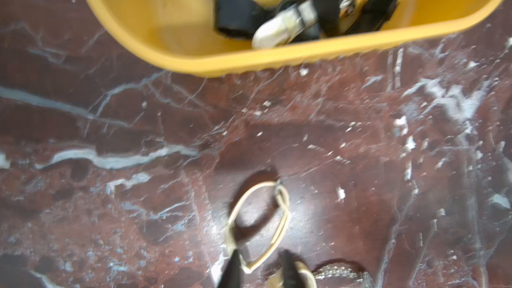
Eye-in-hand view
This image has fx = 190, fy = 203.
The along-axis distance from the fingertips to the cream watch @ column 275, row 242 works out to 6.4 cm.
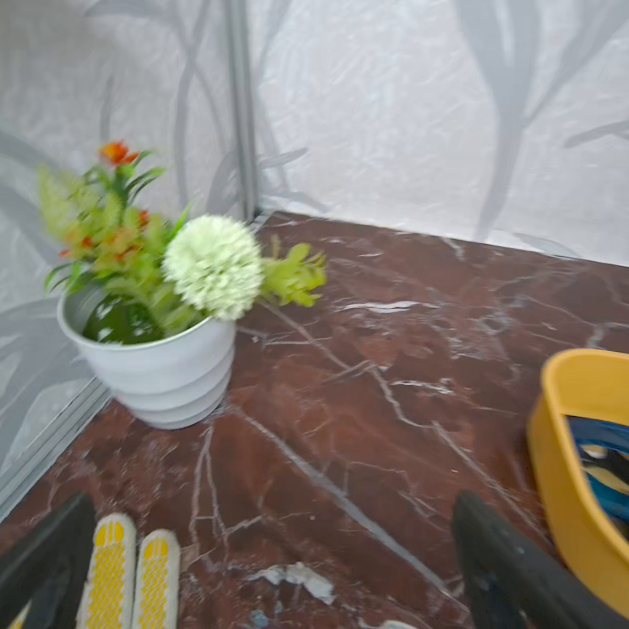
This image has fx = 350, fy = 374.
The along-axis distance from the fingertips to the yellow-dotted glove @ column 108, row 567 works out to 7.3 cm.
